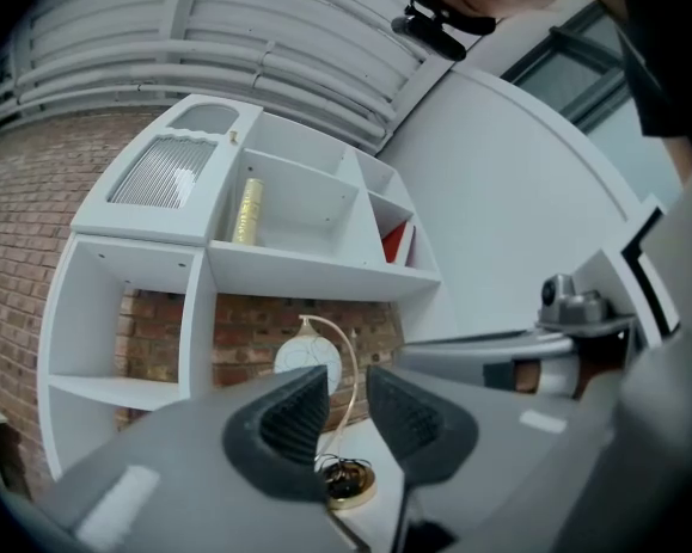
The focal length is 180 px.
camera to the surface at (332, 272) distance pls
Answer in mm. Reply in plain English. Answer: It's 429 mm away.
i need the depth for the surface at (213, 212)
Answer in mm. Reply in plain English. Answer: I'd estimate 275 mm.
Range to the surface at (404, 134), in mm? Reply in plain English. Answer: I'd say 1237 mm.
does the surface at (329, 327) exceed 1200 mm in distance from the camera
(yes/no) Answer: no
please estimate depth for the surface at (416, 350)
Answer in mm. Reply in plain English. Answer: Roughly 101 mm from the viewpoint.
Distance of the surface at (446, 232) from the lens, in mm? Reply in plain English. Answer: The depth is 910 mm.
